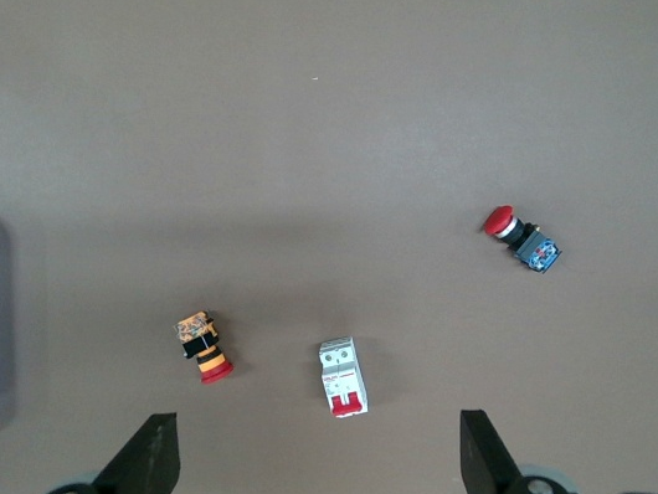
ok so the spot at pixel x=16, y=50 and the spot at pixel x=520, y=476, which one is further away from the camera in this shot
The spot at pixel x=16, y=50
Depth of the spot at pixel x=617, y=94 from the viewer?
About 50.3 cm
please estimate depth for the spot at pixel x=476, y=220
About 52.9 cm
